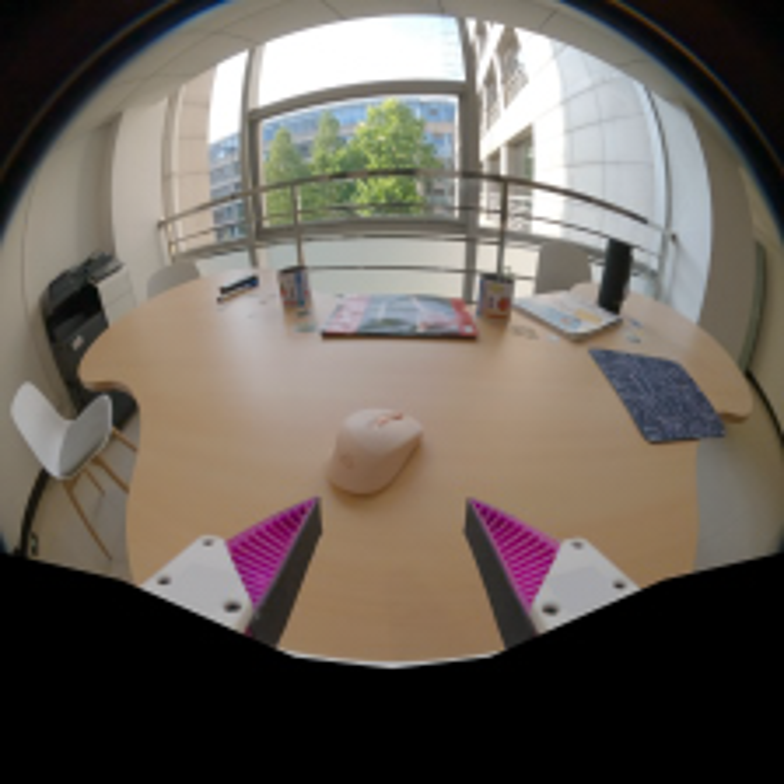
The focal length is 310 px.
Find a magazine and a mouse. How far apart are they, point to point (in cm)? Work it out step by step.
Magazine: at (358, 313), depth: about 60.2 cm
Mouse: at (372, 446), depth: about 28.0 cm
Difference across the image: about 21.3 cm
Depth difference = 60.2 - 28.0 = 32.2 cm
Distance = sqrt(difference across the image^2 + depth difference^2) = sqrt(21.3^2 + 32.2^2) = 38.6 cm
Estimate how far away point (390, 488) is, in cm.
28.1
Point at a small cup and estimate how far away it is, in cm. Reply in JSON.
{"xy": [495, 292], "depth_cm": 54.1}
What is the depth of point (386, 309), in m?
0.61
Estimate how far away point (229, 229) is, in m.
1.90
